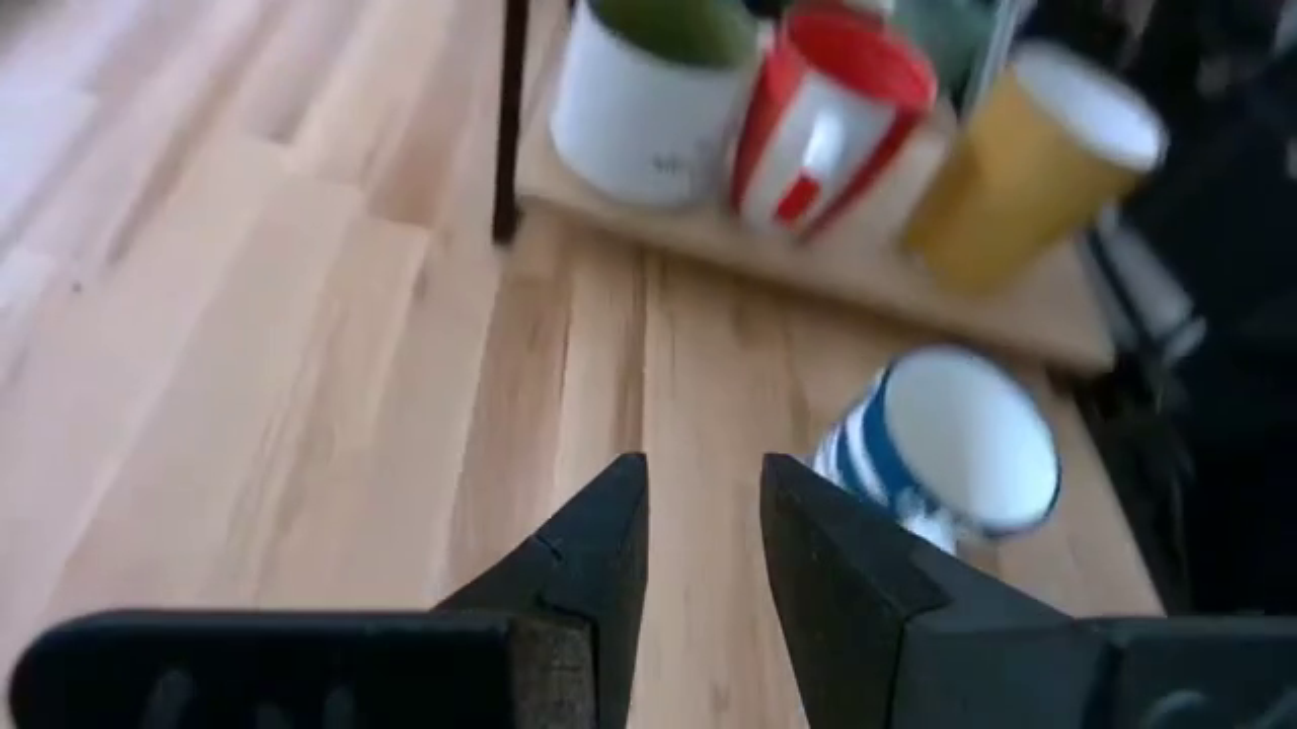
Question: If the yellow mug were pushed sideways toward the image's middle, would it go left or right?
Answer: left

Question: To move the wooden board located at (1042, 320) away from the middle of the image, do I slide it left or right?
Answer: right

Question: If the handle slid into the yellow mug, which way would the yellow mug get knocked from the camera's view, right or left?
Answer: right

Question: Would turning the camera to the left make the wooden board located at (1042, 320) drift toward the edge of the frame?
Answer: yes

